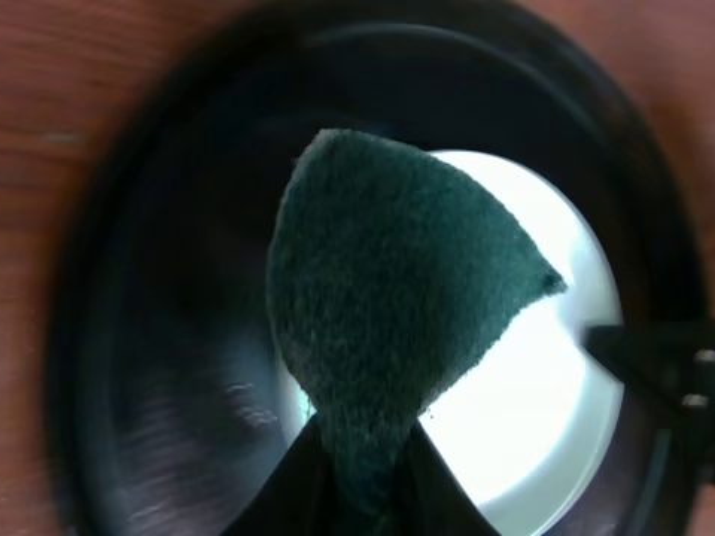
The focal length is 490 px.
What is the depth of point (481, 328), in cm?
8.4
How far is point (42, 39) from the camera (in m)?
0.18
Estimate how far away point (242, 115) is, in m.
0.20
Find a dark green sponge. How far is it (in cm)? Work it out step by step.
Pixel: (407, 265)
Endpoints: (302, 385), (468, 177)
Apparent span = sqrt((468 - 302)^2 + (385 - 177)^2) = 266 px
Physical span ≈ 4.9 cm
Distance = focal length * physical span / apparent span = 490 * 4.9 / 266 = 9.0 cm
